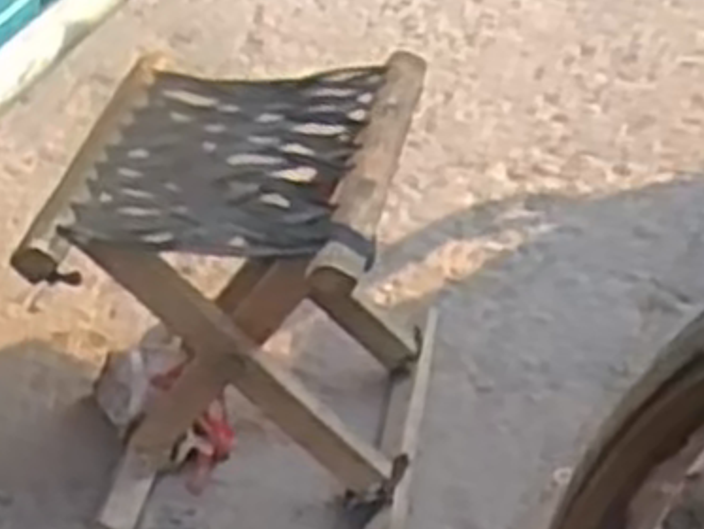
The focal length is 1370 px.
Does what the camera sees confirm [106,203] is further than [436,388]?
No

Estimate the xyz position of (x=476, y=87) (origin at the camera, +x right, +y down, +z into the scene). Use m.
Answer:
(0.145, -0.207, 1.630)

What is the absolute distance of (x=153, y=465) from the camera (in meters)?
1.09

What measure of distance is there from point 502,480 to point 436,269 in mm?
298

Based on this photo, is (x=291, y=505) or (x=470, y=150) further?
(x=470, y=150)

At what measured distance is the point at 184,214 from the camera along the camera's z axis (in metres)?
0.94

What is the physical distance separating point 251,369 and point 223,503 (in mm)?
134

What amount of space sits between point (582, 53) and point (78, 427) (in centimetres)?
82.9

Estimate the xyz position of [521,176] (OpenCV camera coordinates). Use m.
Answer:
(0.177, -0.092, 1.459)

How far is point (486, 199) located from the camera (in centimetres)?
142.6

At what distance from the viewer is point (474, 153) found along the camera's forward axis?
1.51 metres

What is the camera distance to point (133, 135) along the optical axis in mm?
1041

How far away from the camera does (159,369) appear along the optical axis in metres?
1.14

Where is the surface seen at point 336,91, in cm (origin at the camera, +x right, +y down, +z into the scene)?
(-1.2, -13.4, 107.0)

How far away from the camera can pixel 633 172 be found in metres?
1.47

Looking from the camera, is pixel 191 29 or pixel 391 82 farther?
pixel 191 29

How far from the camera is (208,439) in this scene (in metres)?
1.10

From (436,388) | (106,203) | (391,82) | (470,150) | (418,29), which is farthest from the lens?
(418,29)

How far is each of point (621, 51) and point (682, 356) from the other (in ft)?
3.65

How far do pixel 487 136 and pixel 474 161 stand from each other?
53mm

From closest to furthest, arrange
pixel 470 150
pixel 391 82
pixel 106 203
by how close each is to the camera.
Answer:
pixel 106 203 → pixel 391 82 → pixel 470 150

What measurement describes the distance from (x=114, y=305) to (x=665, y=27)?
80.6 centimetres

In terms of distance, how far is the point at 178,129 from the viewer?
105.0 centimetres
